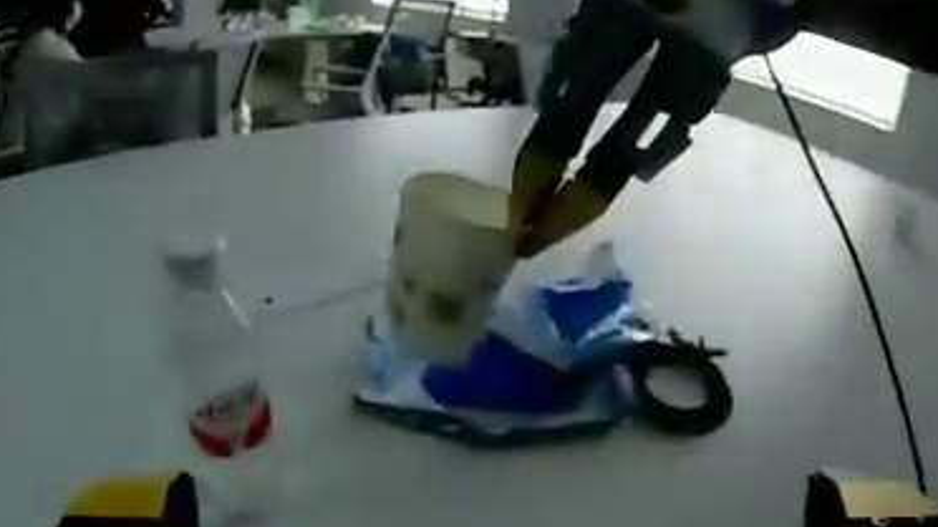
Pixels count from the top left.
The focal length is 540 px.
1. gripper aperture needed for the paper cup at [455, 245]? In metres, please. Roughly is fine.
0.06 m
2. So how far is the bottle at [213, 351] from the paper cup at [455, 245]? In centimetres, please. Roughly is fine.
13 cm
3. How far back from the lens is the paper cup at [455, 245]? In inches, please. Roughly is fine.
10 in
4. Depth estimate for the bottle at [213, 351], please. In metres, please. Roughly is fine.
0.22 m
